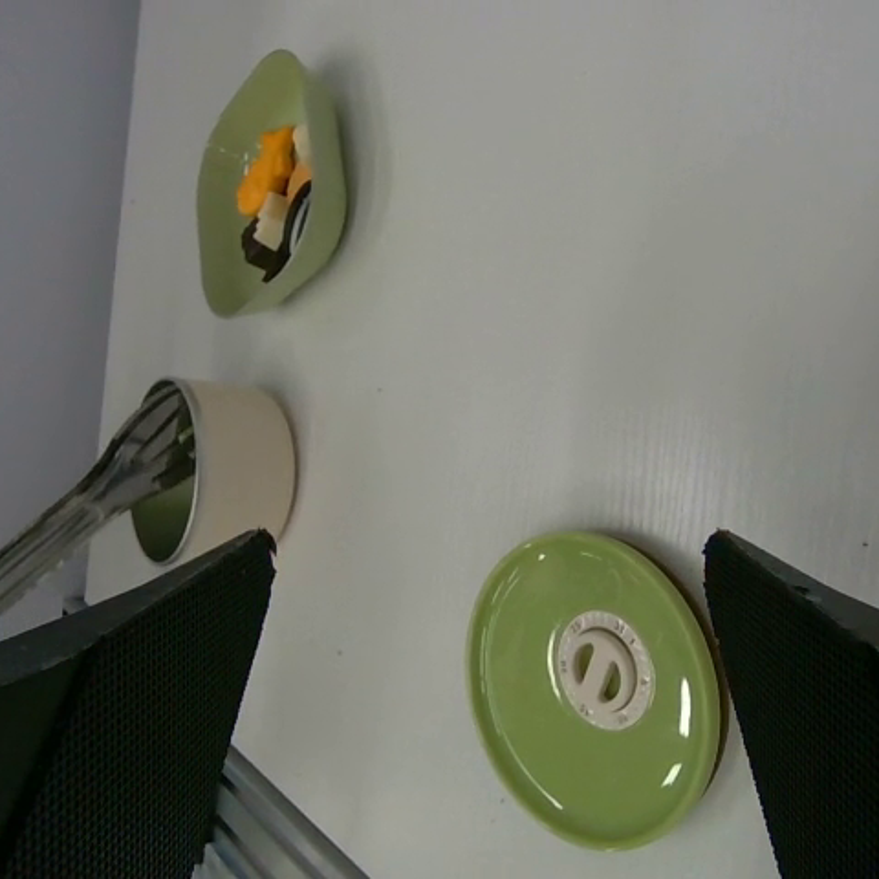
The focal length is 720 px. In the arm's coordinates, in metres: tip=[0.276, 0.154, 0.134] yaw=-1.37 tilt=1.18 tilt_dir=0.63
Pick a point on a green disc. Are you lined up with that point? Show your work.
Green disc: at (594, 678)
Where the gripper would land if lowered straight down: (751, 541)
Gap right in the picture ≈ -0.058 m
Gap up in the picture ≈ -0.050 m
Picture right, in the arm's axes = (cos(yaw), sin(yaw)) = (cos(-1.37), sin(-1.37)) = (0.199, -0.980)
Picture up, in the arm's axes = (-sin(yaw), cos(yaw)) = (0.980, 0.199)
Move = gap right * picture right + gap up * picture up = -0.058 * (0.199, -0.980) + (-0.050) * (0.980, 0.199) = (-0.061, 0.047) m
Target = tip + move = (0.276, 0.154) + (-0.061, 0.047) = (0.215, 0.201) m
Distance to move = sqrt((-0.061)^2 + 0.047^2) = 0.077 m
Lined up (within 0.02 m)? 0.077 >= 0.02, so no
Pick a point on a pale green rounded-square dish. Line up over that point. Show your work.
Pale green rounded-square dish: at (279, 96)
Where the gripper would land if lowered straight down: (751, 541)
Gap right in the picture ≈ -0.280 m
Gap up in the picture ≈ 0.272 m
Picture right, in the arm's axes = (cos(yaw), sin(yaw)) = (cos(-1.37), sin(-1.37)) = (0.199, -0.980)
Picture up, in the arm's axes = (-sin(yaw), cos(yaw)) = (0.980, 0.199)
Move = gap right * picture right + gap up * picture up = -0.280 * (0.199, -0.980) + 0.272 * (0.980, 0.199) = (0.211, 0.329) m
Target = tip + move = (0.276, 0.154) + (0.211, 0.329) = (0.487, 0.483) m
Distance to move = sqrt(0.211^2 + 0.329^2) = 0.391 m
Lined up before moving (within 0.02 m)? 0.391 >= 0.02, so no
